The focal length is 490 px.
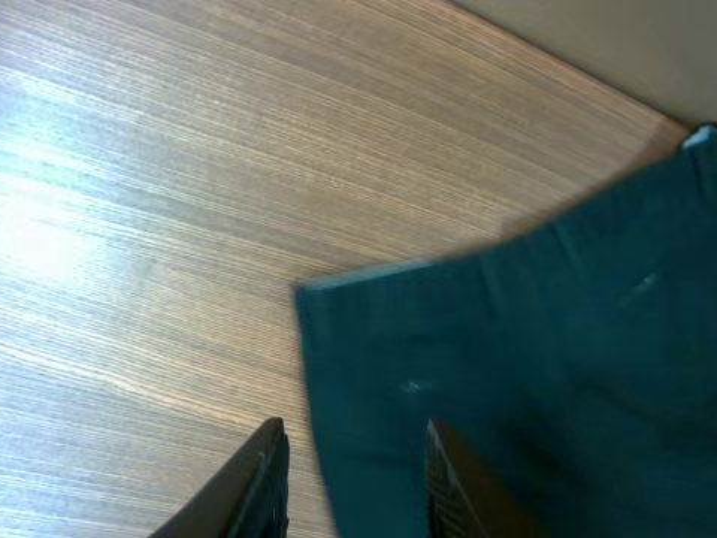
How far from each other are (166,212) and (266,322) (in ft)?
0.359

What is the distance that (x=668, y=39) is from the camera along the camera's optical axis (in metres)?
0.354

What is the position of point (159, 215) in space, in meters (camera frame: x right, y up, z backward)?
(-0.146, 0.039, -0.356)

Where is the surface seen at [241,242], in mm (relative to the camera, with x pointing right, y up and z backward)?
(-89, 20, -369)

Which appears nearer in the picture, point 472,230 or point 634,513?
point 472,230

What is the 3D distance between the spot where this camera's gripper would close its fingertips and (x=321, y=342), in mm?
290

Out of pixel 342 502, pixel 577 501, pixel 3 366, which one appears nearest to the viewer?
pixel 3 366

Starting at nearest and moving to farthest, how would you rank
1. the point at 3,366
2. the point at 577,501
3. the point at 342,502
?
1. the point at 3,366
2. the point at 342,502
3. the point at 577,501

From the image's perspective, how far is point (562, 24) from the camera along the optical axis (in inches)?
15.00

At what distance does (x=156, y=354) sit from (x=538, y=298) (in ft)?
1.036

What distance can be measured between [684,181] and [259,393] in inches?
16.93

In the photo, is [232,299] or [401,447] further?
[401,447]

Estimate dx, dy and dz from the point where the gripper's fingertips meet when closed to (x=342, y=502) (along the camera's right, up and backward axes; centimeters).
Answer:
(-1.2, -15.3, -29.1)

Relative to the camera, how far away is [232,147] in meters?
0.367

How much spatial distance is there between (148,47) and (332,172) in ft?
0.529

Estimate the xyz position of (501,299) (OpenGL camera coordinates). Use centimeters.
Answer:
(12.2, -2.6, -41.4)

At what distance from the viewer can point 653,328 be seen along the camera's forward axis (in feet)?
1.463

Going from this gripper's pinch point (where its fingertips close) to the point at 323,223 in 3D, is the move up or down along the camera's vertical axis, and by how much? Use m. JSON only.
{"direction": "up", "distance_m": 0.070}

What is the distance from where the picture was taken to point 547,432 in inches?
16.75

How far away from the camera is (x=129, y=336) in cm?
35.2

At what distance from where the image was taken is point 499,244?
1.360 feet

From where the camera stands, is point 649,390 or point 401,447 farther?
point 649,390

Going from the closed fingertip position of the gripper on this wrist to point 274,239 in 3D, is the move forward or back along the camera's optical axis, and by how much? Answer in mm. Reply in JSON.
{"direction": "forward", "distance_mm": 279}

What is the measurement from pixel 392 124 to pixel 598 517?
394 millimetres

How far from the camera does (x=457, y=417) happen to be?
16.00 inches

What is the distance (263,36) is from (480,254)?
0.804ft

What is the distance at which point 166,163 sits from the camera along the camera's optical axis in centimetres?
35.7
